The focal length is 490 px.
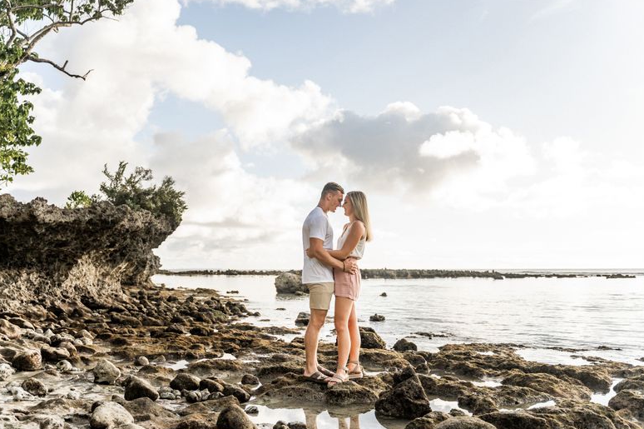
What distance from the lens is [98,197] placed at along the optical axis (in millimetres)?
44416

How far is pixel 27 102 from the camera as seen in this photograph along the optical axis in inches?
804

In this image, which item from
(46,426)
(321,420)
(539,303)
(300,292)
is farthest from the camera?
(300,292)

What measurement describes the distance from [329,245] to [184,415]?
3.27m

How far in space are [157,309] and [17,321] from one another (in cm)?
936

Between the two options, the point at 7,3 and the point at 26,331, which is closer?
the point at 26,331

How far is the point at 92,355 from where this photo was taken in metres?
10.3

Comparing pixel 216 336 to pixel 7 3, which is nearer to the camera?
pixel 216 336

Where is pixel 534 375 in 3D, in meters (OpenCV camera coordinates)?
(3.81, 2.88, 8.82)

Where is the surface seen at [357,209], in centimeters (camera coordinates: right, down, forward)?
(57, -8, 796)

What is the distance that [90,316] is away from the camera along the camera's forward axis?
18.4 meters

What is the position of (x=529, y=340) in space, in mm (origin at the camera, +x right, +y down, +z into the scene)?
(6907, 4180, 16390)

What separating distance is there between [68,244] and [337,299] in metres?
15.1

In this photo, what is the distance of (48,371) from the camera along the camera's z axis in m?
8.34

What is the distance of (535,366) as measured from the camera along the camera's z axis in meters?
10.5

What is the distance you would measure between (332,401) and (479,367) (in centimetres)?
440

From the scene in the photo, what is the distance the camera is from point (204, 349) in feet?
38.4

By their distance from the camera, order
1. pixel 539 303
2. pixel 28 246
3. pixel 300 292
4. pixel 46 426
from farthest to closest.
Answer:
pixel 300 292
pixel 539 303
pixel 28 246
pixel 46 426

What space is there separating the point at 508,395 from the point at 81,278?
19550 millimetres

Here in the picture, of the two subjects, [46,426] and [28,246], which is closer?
[46,426]

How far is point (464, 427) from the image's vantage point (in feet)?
16.5

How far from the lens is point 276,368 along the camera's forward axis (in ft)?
29.4

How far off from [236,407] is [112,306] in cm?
1824
